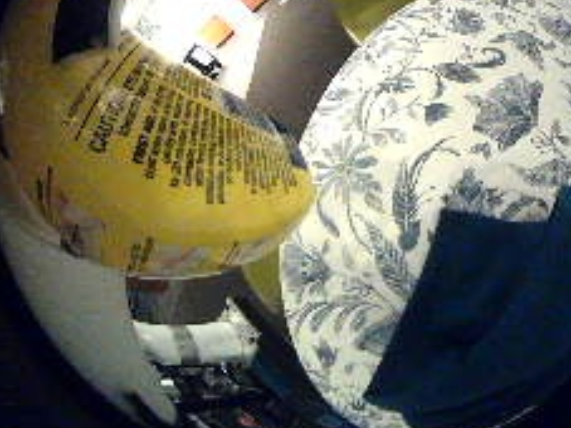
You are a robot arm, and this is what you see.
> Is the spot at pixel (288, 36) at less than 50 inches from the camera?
No
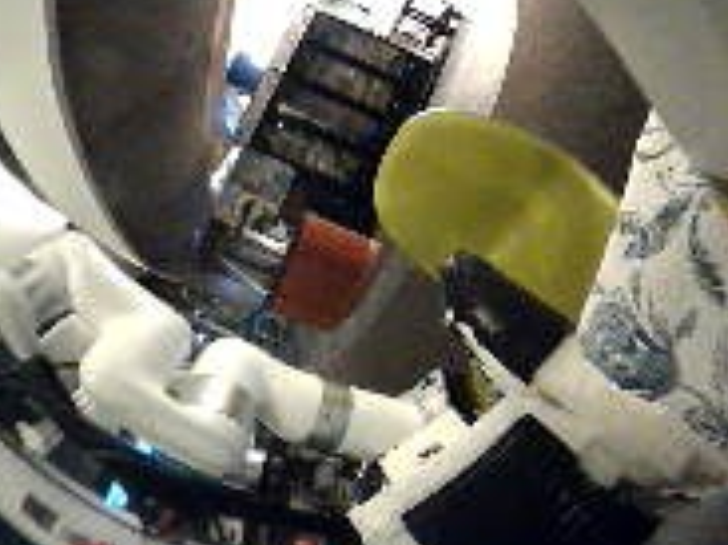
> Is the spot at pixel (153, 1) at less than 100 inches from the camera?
Yes
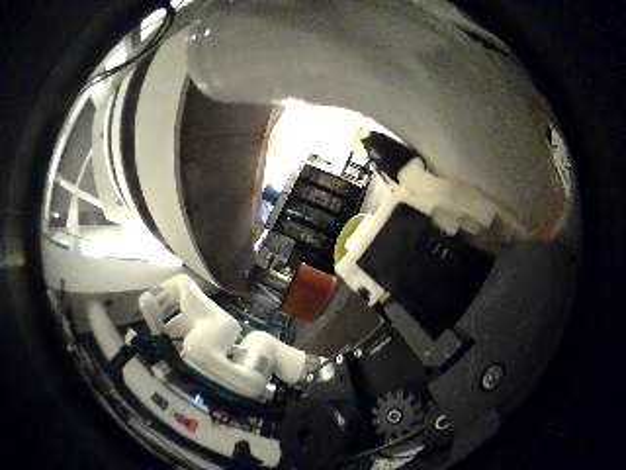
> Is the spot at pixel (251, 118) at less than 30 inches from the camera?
No
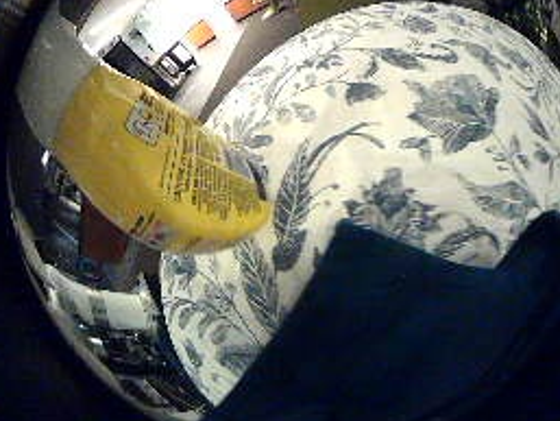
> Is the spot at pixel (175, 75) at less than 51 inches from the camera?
No
